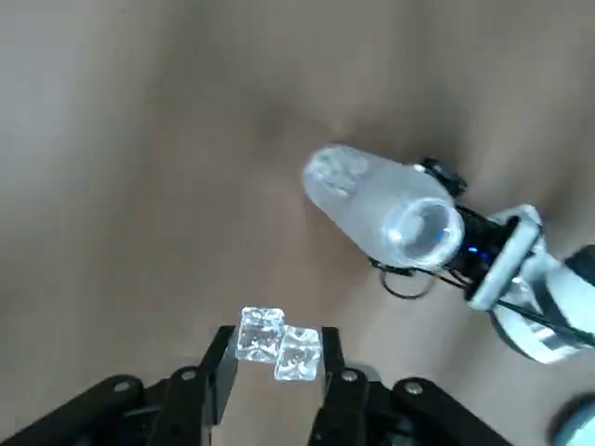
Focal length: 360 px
<question>Relative to the camera, is pixel (99, 352) farther off than the bottle @ (381, 210)? (Y/N)</question>
<answer>Y</answer>
<question>Relative to the camera, is pixel (449, 157) farther off than pixel (330, 43)? (Y/N)</question>
<answer>Y</answer>
<question>Relative to the camera, is pixel (247, 233) farther off than pixel (478, 432)? (Y/N)</question>
<answer>Y</answer>
<question>I'm wondering how far the bottle @ (381, 210) is from pixel (99, 352). (in cm)</question>
<answer>approx. 43.2 cm</answer>
